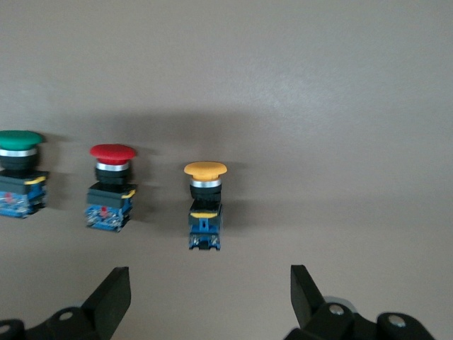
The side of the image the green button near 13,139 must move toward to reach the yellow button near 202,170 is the right.
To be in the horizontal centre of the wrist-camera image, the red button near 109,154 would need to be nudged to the right.
